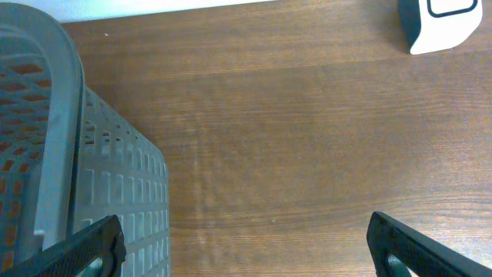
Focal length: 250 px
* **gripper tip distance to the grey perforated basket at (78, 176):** 110 mm
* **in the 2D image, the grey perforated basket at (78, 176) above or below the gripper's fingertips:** above
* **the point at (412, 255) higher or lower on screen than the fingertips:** lower
